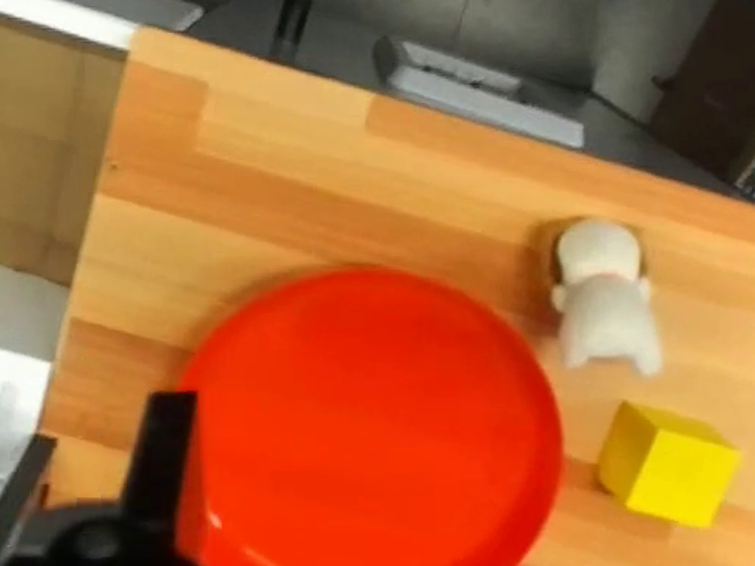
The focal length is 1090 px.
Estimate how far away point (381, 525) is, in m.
0.531
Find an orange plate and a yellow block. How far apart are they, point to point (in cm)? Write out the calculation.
Orange plate: at (380, 420), depth ~ 51.6 cm
Yellow block: at (670, 460), depth ~ 49.0 cm
Difference across the image ~ 13.0 cm
Depth difference = 51.6 - 49.0 = 2.6 cm
Total distance = sqrt(difference across the image**2 + depth difference**2) = sqrt(13.0**2 + 2.6**2) = 13.3 cm
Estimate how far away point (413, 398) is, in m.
0.511
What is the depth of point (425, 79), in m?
0.586
